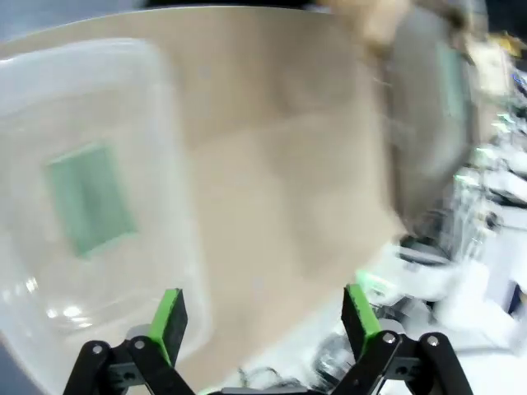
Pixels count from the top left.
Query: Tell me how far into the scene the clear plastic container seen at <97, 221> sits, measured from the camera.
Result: 30.8 centimetres.
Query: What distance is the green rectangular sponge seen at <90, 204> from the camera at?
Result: 29.9 centimetres.
